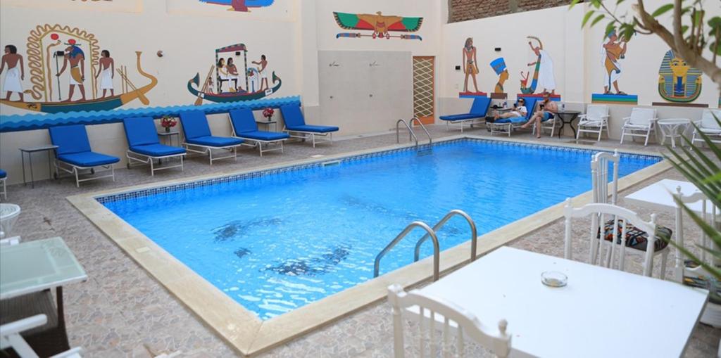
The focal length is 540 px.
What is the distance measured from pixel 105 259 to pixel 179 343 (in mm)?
1917

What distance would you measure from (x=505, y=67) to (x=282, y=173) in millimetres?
7034

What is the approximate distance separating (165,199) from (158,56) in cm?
338

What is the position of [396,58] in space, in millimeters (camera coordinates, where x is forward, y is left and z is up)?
(14195, -947, 3164)

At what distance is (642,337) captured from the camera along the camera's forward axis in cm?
187

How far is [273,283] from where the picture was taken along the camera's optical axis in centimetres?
489

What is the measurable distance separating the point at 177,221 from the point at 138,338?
3.71 meters

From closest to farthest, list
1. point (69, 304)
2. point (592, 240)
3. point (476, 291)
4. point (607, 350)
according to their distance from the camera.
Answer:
point (607, 350), point (476, 291), point (592, 240), point (69, 304)

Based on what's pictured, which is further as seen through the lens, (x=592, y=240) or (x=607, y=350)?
(x=592, y=240)

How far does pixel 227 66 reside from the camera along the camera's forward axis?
10.9 m

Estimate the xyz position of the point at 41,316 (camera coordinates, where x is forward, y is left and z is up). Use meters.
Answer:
(1.91, 1.12, -0.48)

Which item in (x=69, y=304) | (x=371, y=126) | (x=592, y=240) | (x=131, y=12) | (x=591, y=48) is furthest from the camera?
(x=371, y=126)

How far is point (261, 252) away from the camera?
5.66 m

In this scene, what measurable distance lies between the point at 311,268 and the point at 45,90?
6209 mm

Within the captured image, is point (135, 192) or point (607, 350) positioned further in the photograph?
point (135, 192)

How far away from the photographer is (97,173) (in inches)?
352

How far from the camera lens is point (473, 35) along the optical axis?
46.4 feet

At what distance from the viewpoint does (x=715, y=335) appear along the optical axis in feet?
10.1

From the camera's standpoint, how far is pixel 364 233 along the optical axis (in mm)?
6234

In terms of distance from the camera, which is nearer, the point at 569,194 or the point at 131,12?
the point at 569,194

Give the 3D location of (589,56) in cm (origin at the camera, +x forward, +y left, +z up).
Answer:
(1191, -502, 268)

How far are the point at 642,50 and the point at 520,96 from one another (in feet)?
9.93

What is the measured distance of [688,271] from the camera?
10.6 feet
